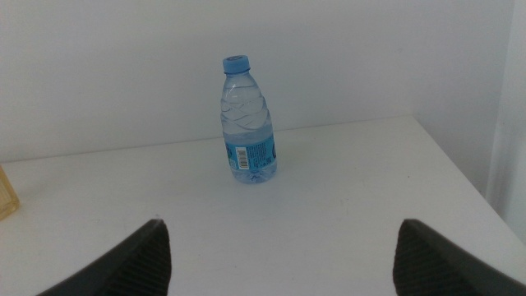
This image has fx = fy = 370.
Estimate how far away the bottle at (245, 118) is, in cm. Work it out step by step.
Physical span ~ 16.4 cm
Endpoints: (234, 56), (257, 183)
Span in pixels = sqrt((257 - 234)**2 + (183 - 56)**2) = 129 px
Depth = focal length * physical span / span in pixels = 370 * 16.4 / 129 = 47.0 cm
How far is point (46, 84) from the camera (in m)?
0.629
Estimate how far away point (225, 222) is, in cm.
43.0
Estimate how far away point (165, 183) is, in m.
0.530
